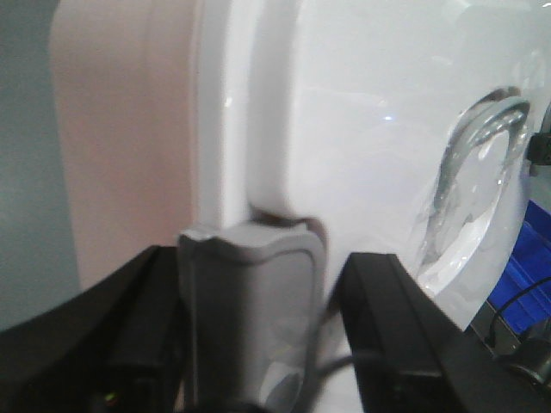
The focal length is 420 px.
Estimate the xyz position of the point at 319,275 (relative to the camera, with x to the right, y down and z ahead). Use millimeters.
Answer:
(13, 22, 105)

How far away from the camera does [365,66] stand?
10.3cm

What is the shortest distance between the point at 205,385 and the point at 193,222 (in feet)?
0.125

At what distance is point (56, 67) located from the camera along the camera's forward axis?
4.23 inches

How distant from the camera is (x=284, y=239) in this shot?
0.091 meters

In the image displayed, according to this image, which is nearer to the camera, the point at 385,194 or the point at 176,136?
the point at 176,136

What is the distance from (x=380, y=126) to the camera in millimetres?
116

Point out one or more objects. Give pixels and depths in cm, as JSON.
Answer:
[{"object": "recessed handle", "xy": [473, 172], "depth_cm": 19.4}, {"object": "grey end latch", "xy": [250, 301], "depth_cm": 8.9}]

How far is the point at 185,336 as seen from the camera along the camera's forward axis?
0.095m

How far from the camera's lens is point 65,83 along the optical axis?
0.355 feet

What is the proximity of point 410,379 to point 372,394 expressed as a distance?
1.8 cm

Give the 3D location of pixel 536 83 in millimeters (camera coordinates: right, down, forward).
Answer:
(133, -52, 211)

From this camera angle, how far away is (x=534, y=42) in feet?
0.608

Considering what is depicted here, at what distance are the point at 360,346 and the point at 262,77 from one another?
0.063 meters

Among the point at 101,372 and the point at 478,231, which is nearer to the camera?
the point at 101,372

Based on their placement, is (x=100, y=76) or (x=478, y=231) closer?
(x=100, y=76)

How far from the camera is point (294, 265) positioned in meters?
0.095
